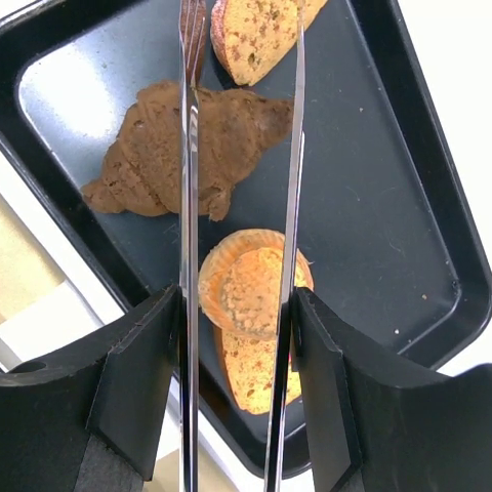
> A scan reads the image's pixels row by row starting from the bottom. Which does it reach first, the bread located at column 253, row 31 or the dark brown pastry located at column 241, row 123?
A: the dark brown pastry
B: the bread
A
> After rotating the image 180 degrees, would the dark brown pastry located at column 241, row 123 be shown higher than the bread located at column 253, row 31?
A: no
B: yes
B
